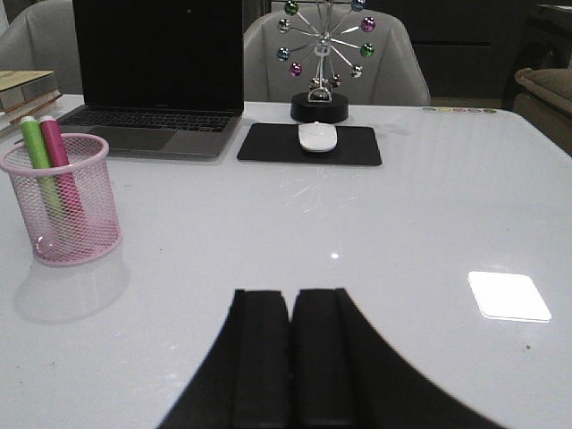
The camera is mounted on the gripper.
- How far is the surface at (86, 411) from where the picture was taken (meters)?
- Roughly 0.281 m.
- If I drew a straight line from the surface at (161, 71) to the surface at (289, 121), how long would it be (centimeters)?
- They're about 24.6 cm apart.
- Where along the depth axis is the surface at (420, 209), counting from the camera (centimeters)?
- It's 51.1 cm away.
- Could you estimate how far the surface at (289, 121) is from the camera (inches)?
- Estimated at 31.2 in.
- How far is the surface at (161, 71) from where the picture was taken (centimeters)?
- Maybe 79.6 cm.
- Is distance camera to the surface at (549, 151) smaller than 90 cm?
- Yes.
